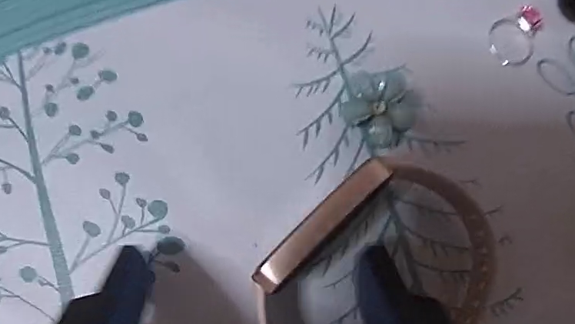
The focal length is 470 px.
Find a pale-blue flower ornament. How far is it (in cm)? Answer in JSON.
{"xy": [379, 105], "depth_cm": 14.1}
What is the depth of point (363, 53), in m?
0.147
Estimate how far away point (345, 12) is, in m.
0.151
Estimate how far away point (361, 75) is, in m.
0.144
